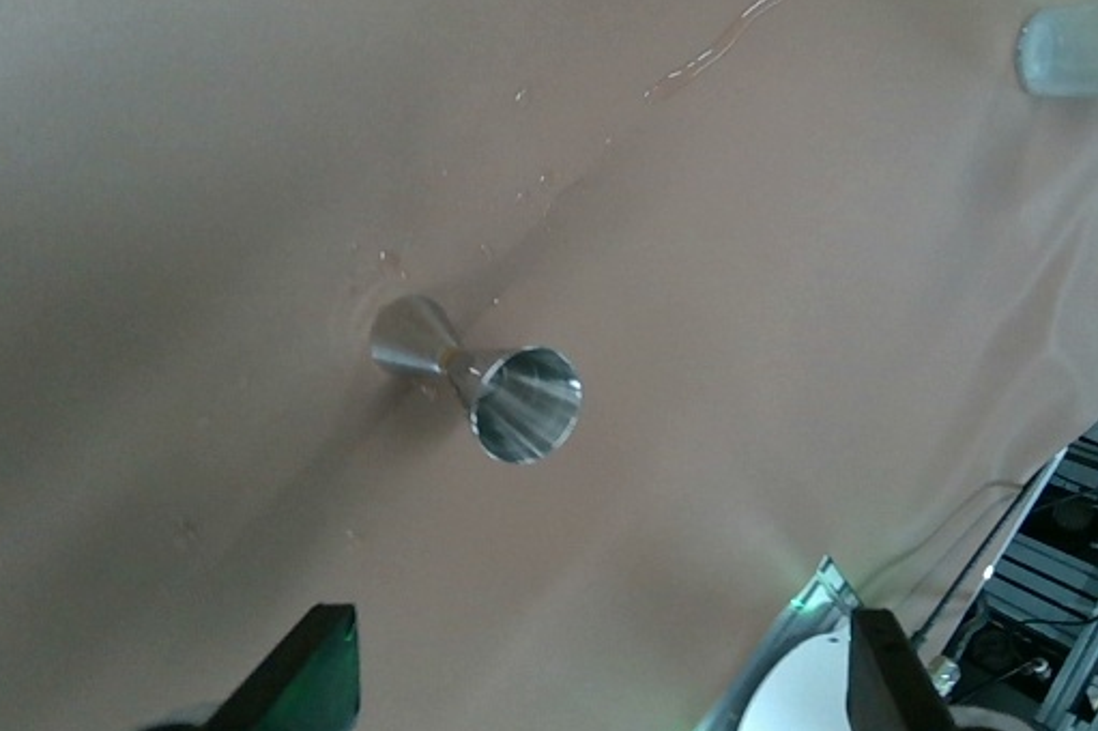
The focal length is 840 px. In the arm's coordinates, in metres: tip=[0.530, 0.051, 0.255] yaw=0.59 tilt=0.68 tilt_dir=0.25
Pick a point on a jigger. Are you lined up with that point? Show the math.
Jigger: pixel (521, 392)
Spot straight below the gripper: (271, 312)
Offset right in the picture ≈ 0.069 m
Offset up in the picture ≈ -0.025 m
Picture right, in the arm's axes = (cos(yaw), sin(yaw)) = (cos(0.59), sin(0.59)) = (0.831, 0.556)
Picture up, in the arm's axes = (-sin(yaw), cos(yaw)) = (-0.556, 0.831)
Move = offset right * picture right + offset up * picture up = 0.069 * (0.831, 0.556) + (-0.025) * (-0.556, 0.831) = (0.071, 0.018) m
Goal = tip + move = (0.530, 0.051) + (0.071, 0.018) = (0.601, 0.069) m
Distance to move = sqrt(0.071^2 + 0.018^2) = 0.073 m
Lined up (within 0.02 m)? 0.073 >= 0.02, so no
